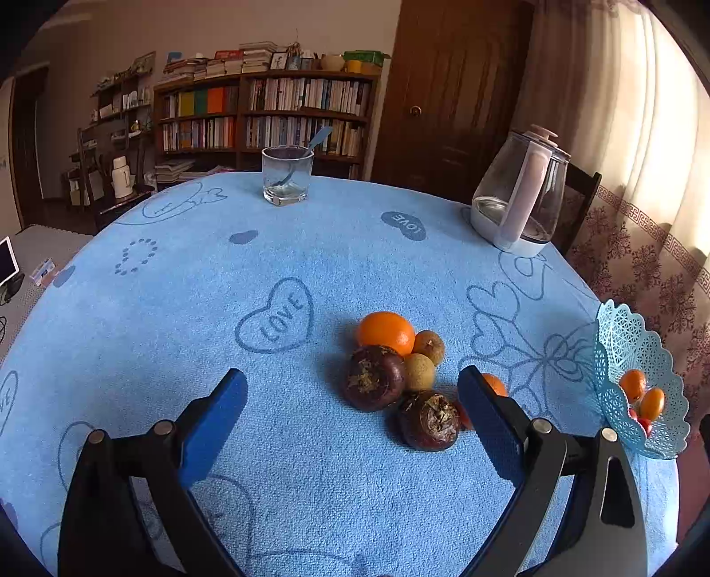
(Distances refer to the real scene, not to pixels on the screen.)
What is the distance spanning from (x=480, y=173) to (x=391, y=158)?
614 mm

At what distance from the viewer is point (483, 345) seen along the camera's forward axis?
22.1 cm

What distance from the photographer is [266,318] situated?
209 mm

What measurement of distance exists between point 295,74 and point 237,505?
5.793 feet

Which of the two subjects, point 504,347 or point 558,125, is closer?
point 504,347

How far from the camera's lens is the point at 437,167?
161.3 cm

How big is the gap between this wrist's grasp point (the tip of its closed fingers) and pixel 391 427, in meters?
0.06

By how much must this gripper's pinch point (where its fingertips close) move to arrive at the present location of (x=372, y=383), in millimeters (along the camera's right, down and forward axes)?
(13, 20, 28)

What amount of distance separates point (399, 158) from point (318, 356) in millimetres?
1726

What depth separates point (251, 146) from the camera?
1.51m

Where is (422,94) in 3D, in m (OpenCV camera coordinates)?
(0.436, -1.233, 1.330)

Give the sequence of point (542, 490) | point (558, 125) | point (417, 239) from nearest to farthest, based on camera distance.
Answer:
point (542, 490)
point (417, 239)
point (558, 125)

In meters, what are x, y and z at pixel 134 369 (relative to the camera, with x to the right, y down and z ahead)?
(-0.158, 0.056, 0.146)

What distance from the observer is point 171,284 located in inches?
8.36

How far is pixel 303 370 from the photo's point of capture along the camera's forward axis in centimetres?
18.1

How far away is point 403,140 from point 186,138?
1.54 m

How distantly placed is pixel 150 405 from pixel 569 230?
50.12 inches

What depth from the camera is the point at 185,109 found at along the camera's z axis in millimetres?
1358

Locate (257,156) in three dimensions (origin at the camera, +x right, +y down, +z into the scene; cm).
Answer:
(-62.7, -89.3, 156.2)

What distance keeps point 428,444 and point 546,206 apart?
0.39m

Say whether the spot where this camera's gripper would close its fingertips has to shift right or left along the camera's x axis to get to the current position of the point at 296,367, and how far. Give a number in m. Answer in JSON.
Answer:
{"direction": "left", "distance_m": 0.039}

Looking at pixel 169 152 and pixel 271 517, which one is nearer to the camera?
pixel 271 517

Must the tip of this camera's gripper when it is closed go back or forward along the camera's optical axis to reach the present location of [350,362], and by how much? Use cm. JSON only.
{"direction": "forward", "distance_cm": 3.5}

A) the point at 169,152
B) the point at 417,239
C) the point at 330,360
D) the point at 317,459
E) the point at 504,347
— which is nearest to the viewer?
the point at 317,459

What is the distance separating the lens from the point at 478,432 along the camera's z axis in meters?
0.09

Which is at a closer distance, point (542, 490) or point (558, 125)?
point (542, 490)

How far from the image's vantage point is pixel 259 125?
1423 millimetres
